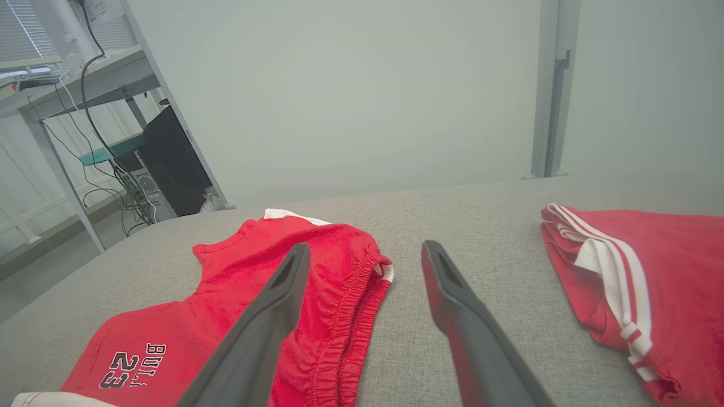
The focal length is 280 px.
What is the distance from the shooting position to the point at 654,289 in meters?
0.171

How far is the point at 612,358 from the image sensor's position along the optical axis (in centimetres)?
17.2

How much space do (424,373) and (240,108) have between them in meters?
0.768

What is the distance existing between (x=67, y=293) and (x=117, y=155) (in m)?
0.823

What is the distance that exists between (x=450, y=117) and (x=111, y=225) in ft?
5.558

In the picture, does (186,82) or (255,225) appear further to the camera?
(186,82)

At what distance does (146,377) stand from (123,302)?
19.2 cm

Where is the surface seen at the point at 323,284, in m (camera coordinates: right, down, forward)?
(-0.033, 0.076, 0.255)

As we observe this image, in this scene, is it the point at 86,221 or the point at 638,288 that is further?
the point at 86,221

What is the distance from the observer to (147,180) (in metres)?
1.178

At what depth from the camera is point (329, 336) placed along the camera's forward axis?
0.741 feet

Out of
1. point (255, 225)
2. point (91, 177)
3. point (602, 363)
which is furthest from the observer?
point (91, 177)

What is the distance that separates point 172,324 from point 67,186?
1382 millimetres

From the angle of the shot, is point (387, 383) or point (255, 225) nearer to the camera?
point (387, 383)

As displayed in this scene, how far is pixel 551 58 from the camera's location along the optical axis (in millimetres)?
556

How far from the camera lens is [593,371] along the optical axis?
16.9cm

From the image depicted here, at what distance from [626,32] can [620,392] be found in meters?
0.658

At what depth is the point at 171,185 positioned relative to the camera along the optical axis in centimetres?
122.6

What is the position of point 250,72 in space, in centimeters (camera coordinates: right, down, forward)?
(-27.4, -32.6, 69.8)

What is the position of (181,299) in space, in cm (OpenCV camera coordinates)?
(-22.3, 12.3, 34.5)

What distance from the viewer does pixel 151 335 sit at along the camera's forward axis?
27.9cm

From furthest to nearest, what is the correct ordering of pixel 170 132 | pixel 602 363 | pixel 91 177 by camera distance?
pixel 91 177, pixel 170 132, pixel 602 363

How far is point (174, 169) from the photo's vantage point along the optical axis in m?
1.201
